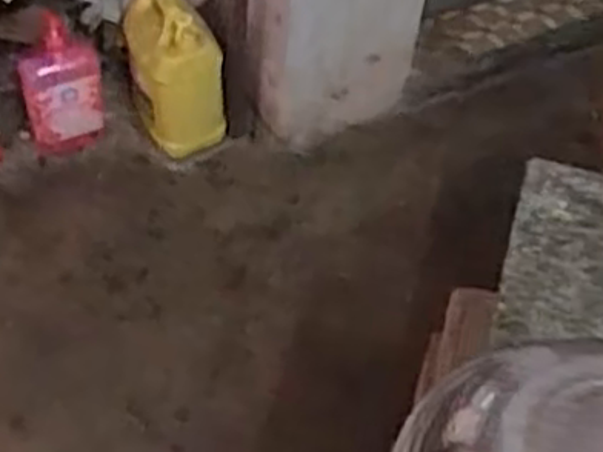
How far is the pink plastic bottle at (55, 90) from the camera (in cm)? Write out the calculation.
Edges: (48, 10), (78, 148)
Real span ≈ 24.7 cm
Apparent span = sqrt((78 - 48)^2 + (148 - 10)^2) = 141 px
Focal length ≈ 1040 px
Distance from the camera = focal length * real span / apparent span = 1040 * 24.7 / 141 = 182.2 cm
